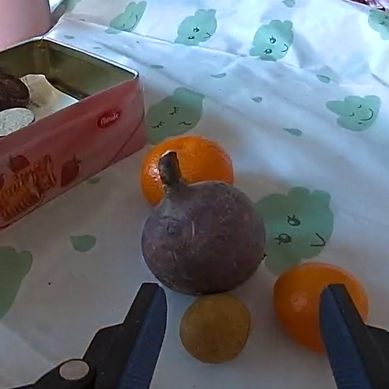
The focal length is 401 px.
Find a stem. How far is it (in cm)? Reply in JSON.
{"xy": [171, 169], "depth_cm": 14.8}
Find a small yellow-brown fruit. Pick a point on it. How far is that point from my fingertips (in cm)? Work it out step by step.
Where the fingertips would meet: pixel (243, 300), depth ≈ 12.9 cm
Small yellow-brown fruit: pixel (214, 328), depth ≈ 13.8 cm
Ahead = object depth - fingertip depth = 13.8 - 12.9 = 0.9 cm
Right of the fingertips ≈ -1.0 cm
Down from the fingertips ≈ 1.3 cm
Total distance = sqrt(ahead^2 + right^2 + down^2) = sqrt(0.9^2 + (-1.0)^2 + 1.3^2) = 1.9 cm
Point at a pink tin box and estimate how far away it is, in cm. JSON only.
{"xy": [21, 191], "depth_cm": 19.1}
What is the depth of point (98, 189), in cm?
22.1
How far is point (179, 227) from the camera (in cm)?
14.6
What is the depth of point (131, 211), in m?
0.209
